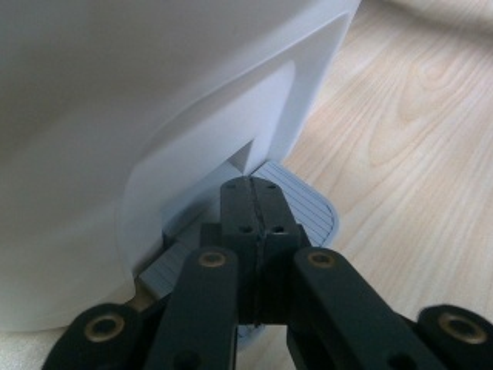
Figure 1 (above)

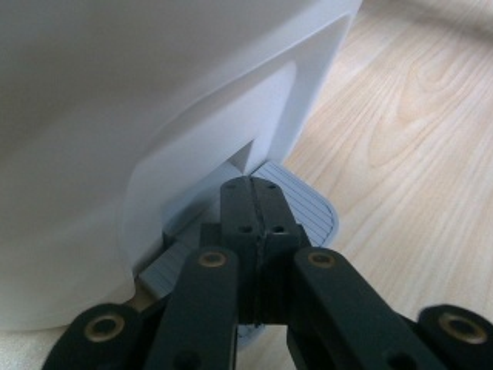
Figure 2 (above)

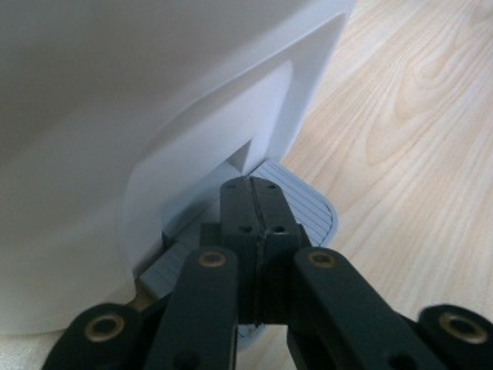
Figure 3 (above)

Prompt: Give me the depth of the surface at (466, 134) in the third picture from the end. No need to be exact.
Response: About 21 cm from the camera.

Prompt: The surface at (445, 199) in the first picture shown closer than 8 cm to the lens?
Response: no

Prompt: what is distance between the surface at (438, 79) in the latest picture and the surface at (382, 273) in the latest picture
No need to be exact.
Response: About 16 cm apart.

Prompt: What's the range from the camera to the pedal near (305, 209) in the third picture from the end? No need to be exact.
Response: About 15 cm.

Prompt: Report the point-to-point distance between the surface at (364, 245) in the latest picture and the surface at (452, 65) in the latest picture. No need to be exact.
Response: Estimated: 18 cm.

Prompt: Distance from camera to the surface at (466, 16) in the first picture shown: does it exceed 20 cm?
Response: yes

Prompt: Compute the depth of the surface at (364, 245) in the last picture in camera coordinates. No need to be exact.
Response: Approximately 15 cm.

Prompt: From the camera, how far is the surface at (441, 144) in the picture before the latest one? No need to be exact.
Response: It's roughly 20 cm from the lens.

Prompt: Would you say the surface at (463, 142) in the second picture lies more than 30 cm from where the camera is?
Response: no

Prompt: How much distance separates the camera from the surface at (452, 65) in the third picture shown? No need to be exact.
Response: 25 cm.

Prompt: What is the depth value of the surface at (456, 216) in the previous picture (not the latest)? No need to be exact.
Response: It's 17 cm away.

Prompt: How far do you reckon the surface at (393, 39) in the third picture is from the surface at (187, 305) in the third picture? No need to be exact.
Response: Just about 27 cm.

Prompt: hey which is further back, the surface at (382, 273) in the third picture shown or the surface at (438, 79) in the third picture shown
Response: The surface at (438, 79) in the third picture shown is the more distant one.

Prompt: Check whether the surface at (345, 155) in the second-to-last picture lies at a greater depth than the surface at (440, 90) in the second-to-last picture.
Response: no

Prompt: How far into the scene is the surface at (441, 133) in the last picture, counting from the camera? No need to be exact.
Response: Roughly 21 cm.

